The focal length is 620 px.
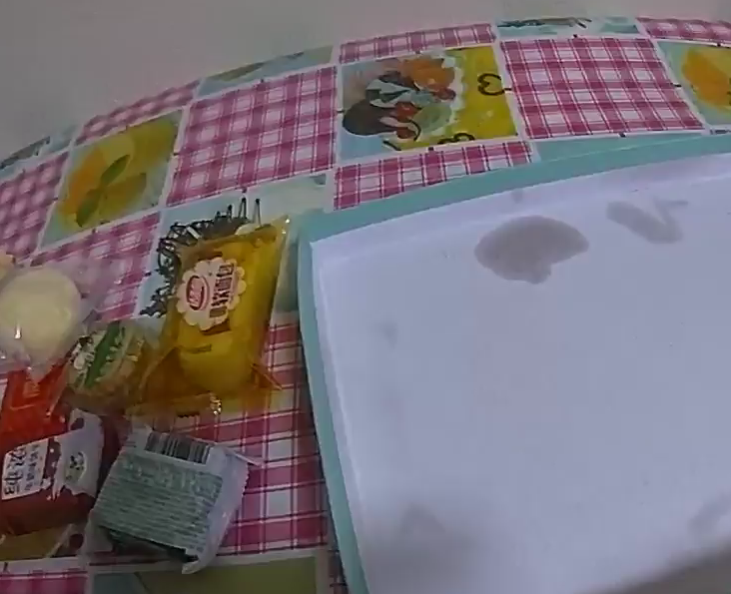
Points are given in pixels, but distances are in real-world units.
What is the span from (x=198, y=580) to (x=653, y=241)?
0.910 feet

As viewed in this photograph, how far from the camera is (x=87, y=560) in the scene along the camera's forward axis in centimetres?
25.5

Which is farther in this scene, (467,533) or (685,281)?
(685,281)

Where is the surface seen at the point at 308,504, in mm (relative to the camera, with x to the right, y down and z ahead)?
(-26, 86, 248)

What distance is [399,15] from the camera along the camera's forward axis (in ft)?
1.57

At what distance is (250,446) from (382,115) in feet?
0.83

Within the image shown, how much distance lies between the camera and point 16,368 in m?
0.32

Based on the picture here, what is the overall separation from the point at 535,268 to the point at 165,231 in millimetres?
242

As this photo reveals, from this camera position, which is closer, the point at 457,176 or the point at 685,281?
the point at 685,281

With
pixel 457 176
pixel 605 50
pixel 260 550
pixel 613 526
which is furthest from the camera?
pixel 605 50

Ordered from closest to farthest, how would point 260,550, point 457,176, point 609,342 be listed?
point 260,550
point 609,342
point 457,176

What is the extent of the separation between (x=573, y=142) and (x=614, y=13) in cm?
19.5

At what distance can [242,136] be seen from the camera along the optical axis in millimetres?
443

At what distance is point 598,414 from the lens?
0.791ft

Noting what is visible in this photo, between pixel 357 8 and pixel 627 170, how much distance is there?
0.912 feet

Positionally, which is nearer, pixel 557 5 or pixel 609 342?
pixel 609 342

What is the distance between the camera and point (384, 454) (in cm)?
25.2

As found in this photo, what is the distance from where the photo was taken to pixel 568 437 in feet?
0.78

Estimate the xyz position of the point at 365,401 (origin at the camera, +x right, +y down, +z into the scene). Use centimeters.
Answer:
(0.0, 4.6, 27.1)

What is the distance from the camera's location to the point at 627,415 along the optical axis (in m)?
0.24

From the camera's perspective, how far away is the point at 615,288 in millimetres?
283

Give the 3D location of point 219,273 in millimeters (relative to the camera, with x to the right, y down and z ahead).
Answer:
(-72, -13, 299)

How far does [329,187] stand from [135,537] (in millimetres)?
238
